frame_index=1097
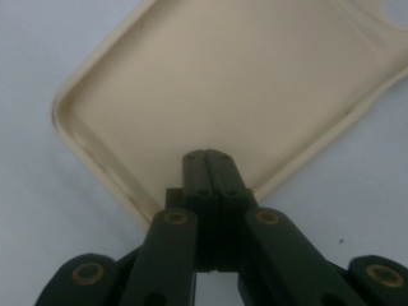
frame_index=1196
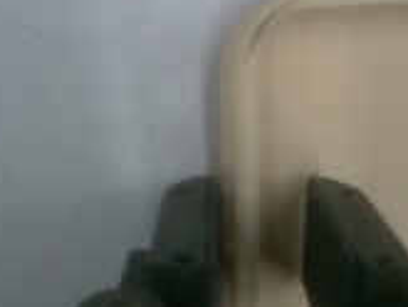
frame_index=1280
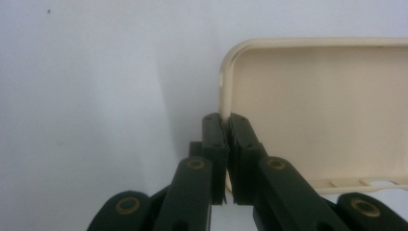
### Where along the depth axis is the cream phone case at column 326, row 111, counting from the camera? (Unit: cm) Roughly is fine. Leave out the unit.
9

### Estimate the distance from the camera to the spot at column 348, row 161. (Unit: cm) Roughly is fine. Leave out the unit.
9

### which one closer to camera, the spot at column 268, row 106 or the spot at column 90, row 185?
spot at column 268, row 106

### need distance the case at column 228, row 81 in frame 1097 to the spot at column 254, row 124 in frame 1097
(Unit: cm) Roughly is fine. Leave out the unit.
2

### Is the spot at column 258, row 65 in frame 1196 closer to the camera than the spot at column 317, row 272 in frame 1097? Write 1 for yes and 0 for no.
0

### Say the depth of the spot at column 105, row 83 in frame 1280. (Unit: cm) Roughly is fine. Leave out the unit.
14

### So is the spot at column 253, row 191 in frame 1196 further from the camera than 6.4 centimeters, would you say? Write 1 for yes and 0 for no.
1

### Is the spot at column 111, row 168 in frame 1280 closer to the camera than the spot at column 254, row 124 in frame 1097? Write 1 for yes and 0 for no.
0

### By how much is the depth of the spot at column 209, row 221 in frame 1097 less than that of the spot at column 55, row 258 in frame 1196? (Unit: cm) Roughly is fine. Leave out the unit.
3

